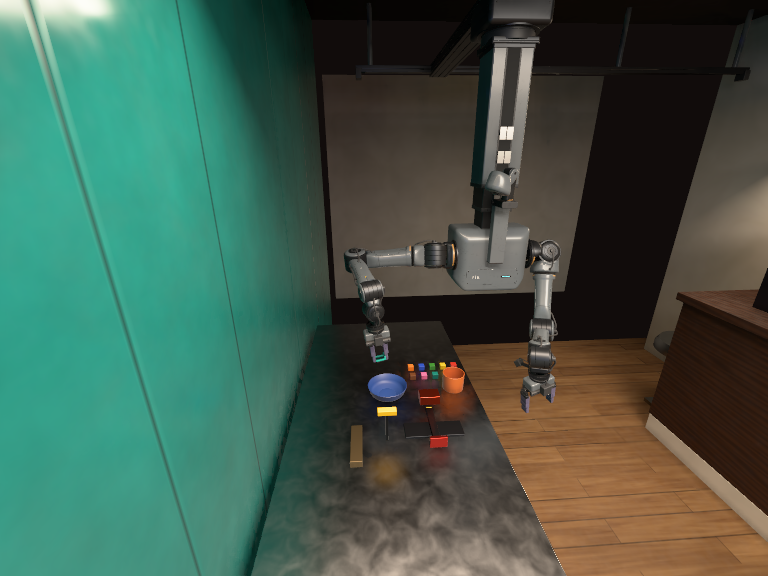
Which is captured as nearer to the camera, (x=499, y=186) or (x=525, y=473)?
(x=499, y=186)

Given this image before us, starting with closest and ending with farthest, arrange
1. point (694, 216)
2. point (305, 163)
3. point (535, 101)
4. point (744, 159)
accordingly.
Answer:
point (305, 163)
point (744, 159)
point (694, 216)
point (535, 101)

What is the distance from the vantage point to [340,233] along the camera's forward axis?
4648 mm

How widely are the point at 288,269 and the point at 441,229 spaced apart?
354.7 centimetres

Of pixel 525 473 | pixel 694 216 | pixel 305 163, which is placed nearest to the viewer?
pixel 305 163

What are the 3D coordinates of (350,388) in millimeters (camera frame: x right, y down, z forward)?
(-143, 430, 1473)

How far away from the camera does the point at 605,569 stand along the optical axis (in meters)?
1.665

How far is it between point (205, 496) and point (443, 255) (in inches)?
44.29

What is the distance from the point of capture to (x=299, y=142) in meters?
1.807

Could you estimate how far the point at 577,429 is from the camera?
252.7cm

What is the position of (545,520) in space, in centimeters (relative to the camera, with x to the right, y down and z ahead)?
(88.7, 127.8, 189.3)

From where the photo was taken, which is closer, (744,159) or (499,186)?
(499,186)

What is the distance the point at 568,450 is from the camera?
7.697 ft

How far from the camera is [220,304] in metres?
0.760

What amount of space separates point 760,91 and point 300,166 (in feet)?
10.848

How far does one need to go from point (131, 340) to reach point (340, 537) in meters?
0.749

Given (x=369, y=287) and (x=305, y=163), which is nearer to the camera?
(x=369, y=287)

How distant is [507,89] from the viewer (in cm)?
125.4

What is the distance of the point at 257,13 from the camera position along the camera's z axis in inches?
43.74

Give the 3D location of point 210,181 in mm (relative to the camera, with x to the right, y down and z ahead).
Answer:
(-367, -225, 728)

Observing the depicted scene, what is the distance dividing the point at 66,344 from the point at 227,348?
43.2 cm

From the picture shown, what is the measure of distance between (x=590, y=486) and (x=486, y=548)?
5.480 ft

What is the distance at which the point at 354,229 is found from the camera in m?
4.641
